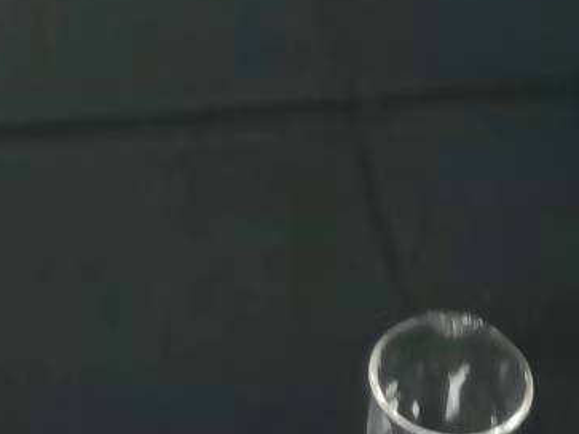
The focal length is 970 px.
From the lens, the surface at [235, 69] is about 28.6 in away.
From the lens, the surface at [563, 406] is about 20.4 in away.
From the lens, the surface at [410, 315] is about 22.0 in away.
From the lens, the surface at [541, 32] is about 30.0 in away.
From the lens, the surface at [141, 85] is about 28.0 in away.
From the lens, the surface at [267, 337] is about 21.5 in away.
